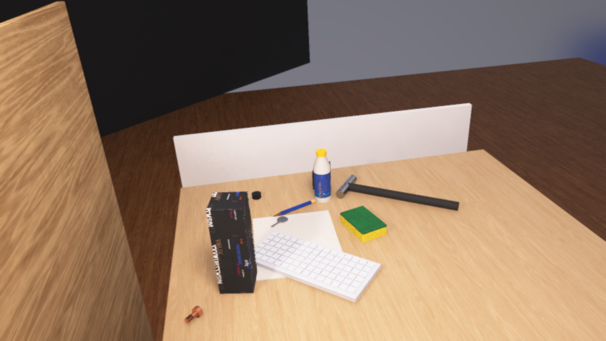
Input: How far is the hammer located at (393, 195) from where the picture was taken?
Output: 1337 mm
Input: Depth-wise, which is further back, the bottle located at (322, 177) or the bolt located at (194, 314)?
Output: the bottle
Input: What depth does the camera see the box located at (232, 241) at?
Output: 960 mm
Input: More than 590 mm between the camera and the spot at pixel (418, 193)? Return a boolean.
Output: true
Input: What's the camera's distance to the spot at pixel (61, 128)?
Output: 1076 mm
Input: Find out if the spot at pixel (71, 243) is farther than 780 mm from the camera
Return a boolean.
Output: true
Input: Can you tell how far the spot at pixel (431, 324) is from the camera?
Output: 917 mm
